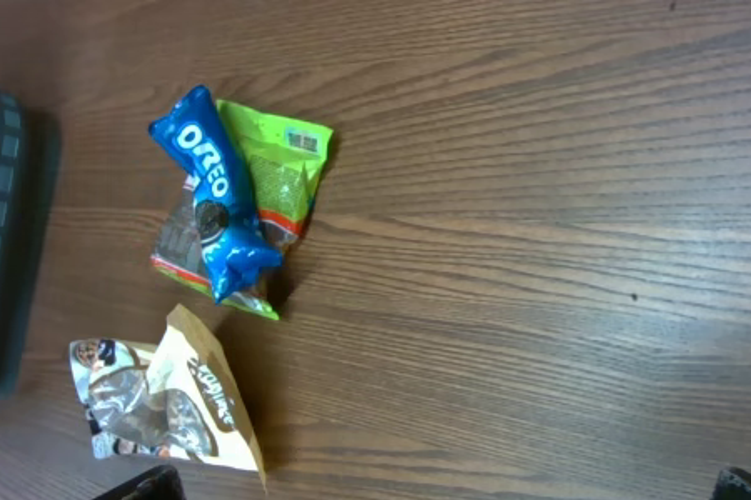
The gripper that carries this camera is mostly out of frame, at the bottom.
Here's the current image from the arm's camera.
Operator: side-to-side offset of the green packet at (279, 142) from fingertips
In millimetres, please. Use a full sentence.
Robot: Centering the tool tip on the green packet at (279, 142) calls for a sideways translation of 137 mm left.
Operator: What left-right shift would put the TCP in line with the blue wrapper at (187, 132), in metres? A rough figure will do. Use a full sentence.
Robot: The lateral move that lines the hand up with the blue wrapper at (187, 132) is 0.20 m left.
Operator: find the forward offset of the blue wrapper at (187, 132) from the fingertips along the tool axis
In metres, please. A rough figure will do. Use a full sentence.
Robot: In the gripper's forward direction, the gap from the tips to the blue wrapper at (187, 132) measures 0.35 m.
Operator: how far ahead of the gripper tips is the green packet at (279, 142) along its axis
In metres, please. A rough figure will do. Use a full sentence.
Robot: The green packet at (279, 142) lies ahead of the gripper tips, along the gripper axis, by 0.38 m.
